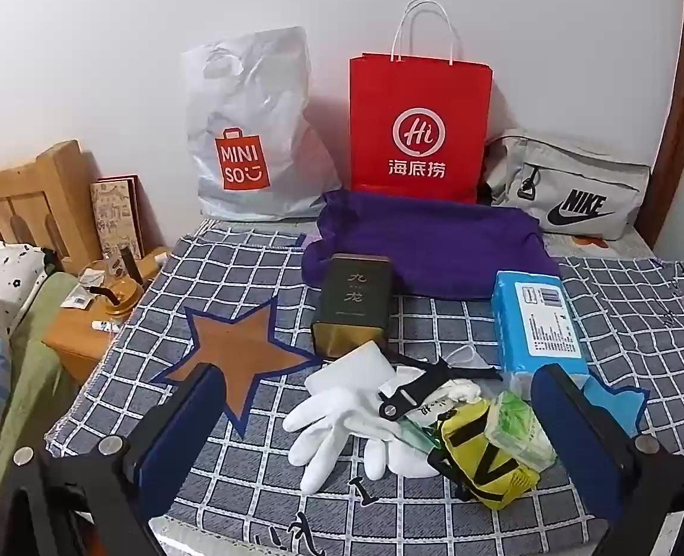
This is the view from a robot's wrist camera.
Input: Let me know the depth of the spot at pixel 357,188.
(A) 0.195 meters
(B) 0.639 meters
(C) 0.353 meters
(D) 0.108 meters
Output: (B)
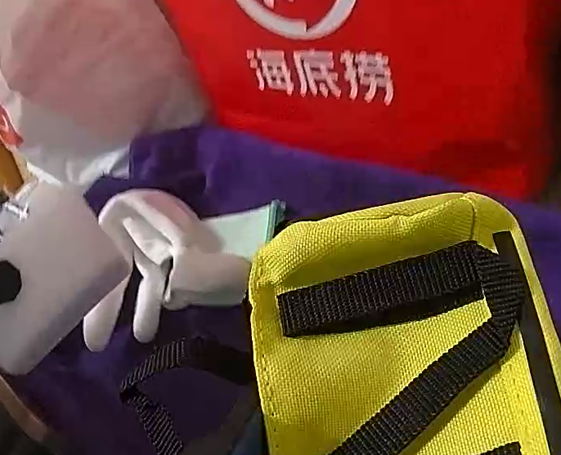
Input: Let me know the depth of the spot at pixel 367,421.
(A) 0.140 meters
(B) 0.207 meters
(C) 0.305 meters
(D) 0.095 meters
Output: (D)
